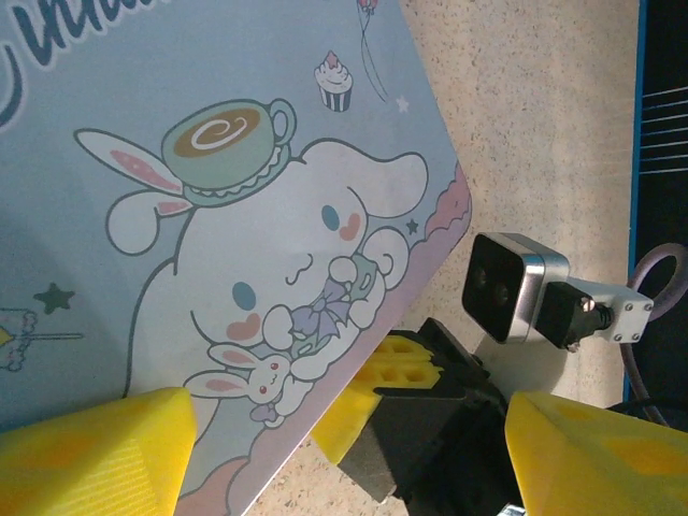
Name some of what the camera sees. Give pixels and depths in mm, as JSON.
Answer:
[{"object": "pale blue cartoon tin", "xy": [215, 161], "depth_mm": 99}]

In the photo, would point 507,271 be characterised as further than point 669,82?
No

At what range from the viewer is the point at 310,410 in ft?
0.40

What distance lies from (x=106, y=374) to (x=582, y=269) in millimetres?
488

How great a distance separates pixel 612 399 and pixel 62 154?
66.2 centimetres

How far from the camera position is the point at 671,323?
1.934 ft

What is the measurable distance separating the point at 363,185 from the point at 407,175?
21 mm

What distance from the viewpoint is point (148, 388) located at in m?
0.09

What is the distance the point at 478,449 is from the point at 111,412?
5.70 inches

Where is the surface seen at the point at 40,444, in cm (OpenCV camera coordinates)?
(-4.9, 3.0, 6.7)

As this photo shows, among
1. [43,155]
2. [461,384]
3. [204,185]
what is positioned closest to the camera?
[43,155]

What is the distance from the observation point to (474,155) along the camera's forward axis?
0.31 meters

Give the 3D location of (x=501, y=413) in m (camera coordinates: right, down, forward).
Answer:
(0.066, 0.065, 0.174)

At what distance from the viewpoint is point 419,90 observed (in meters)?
0.15

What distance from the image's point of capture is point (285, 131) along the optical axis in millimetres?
111

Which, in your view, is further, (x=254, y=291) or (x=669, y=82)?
(x=669, y=82)

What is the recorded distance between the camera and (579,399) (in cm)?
47.6

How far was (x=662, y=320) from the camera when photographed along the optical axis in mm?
597
